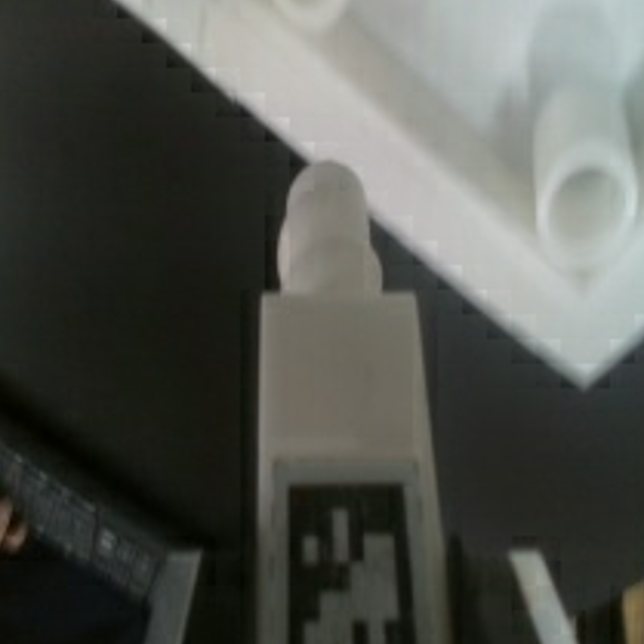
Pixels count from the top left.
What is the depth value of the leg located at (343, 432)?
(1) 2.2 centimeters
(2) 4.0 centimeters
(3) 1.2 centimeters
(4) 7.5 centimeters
(4)
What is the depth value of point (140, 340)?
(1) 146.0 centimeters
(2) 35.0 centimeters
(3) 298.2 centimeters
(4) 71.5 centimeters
(2)
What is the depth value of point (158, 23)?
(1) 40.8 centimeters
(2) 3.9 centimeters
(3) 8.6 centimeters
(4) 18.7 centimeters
(4)
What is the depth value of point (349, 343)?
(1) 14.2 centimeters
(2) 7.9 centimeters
(2)
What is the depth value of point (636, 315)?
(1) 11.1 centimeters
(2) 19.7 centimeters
(2)
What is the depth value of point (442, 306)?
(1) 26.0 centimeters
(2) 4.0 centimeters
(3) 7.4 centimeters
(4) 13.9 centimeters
(1)
